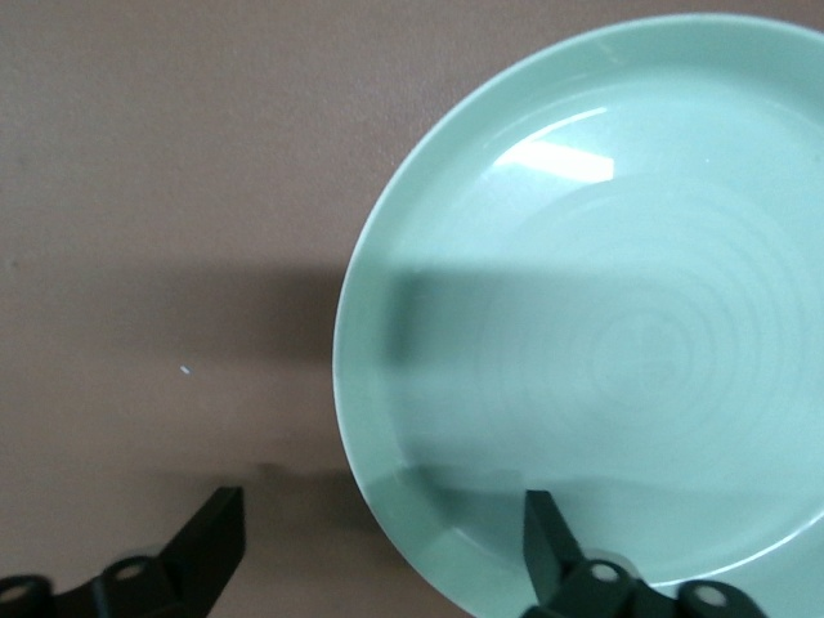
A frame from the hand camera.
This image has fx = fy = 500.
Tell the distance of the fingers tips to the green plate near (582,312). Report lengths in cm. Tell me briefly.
Around 8.8 cm, I'd say.

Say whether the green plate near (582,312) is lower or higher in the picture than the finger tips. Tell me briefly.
In the picture, the green plate near (582,312) appears higher than the finger tips.

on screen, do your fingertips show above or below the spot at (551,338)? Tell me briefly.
In the image, the fingertips are below the spot at (551,338).

